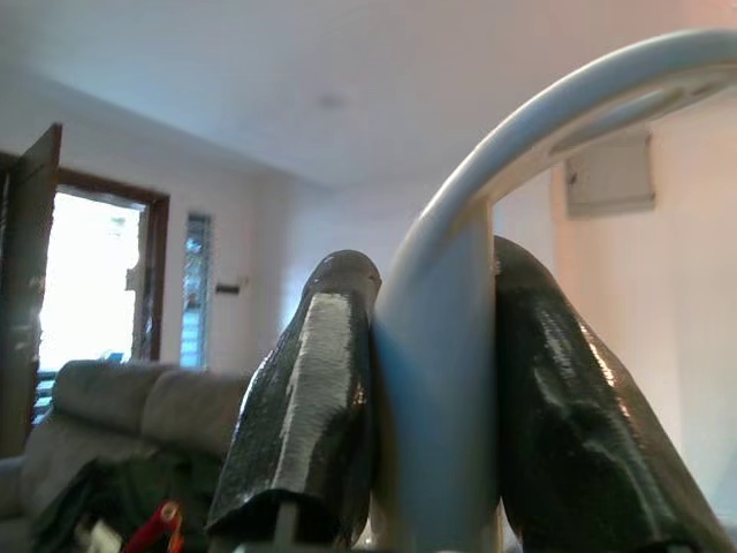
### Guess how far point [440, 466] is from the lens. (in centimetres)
I'd say 6.7 cm.

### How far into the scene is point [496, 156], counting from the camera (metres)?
The camera is 0.061 m from point [496, 156].

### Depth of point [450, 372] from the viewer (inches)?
It's 2.6 in away.

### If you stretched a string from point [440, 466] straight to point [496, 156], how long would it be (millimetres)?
Around 44 mm, point to point.

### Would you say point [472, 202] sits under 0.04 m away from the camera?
Nope

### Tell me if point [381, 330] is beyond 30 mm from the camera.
Yep

